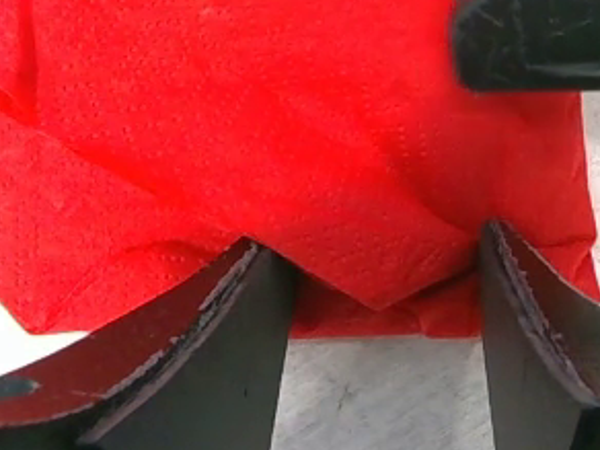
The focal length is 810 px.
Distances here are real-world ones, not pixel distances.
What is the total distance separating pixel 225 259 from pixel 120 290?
4.1cm

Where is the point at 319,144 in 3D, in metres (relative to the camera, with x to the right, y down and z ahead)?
(0.003, -0.014, 0.136)

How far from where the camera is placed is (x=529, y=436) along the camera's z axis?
0.281 ft

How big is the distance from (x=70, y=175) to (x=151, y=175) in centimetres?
3.3

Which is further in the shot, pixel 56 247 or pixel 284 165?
pixel 56 247

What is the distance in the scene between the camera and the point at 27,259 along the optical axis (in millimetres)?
158

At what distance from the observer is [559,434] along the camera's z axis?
68 mm

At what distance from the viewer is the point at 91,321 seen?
158mm

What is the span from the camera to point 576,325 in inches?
3.58

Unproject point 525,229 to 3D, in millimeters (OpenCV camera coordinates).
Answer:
(42, 1, 146)

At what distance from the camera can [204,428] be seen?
0.091 metres

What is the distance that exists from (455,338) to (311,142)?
4.7 cm

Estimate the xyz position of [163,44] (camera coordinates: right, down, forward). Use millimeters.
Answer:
(-21, -29, 130)

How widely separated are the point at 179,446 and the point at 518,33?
0.071 m

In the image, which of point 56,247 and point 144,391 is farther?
point 56,247

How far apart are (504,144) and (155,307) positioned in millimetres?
71

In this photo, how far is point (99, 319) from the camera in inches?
6.19

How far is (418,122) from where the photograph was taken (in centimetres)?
14.0

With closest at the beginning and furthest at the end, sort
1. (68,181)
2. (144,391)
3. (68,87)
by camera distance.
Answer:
(144,391), (68,87), (68,181)

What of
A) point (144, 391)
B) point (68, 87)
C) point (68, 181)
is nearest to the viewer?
point (144, 391)

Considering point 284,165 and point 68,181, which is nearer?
point 284,165

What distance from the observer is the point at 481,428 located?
158 mm

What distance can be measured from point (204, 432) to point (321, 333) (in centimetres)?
6.5
